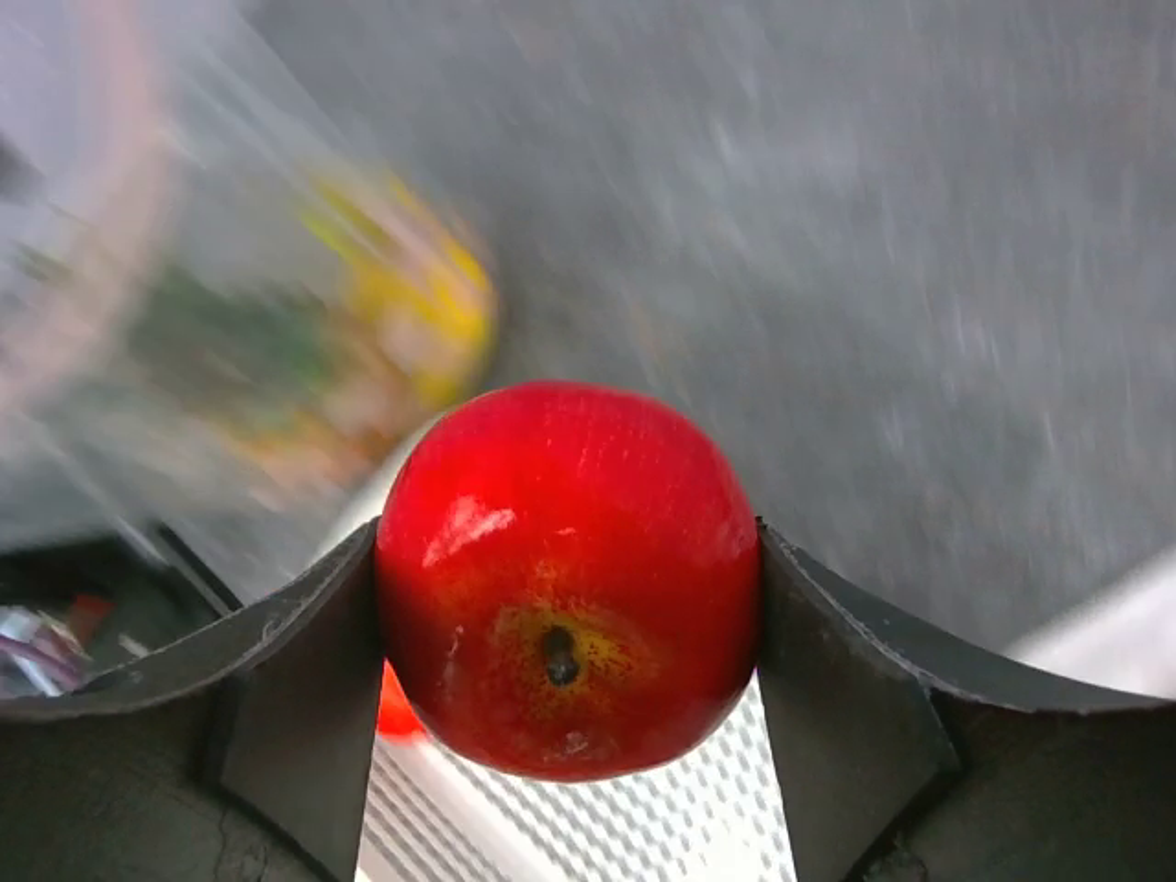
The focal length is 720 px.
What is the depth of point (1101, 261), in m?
0.39
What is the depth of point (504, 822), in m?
0.40
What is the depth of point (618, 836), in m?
0.39
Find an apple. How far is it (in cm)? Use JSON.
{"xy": [570, 541], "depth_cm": 11.2}
